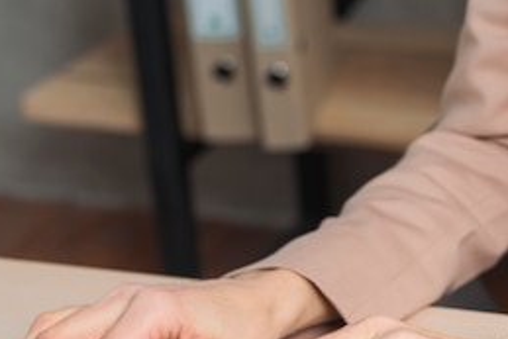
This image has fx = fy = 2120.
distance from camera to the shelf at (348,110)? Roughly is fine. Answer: ~2.2 m.
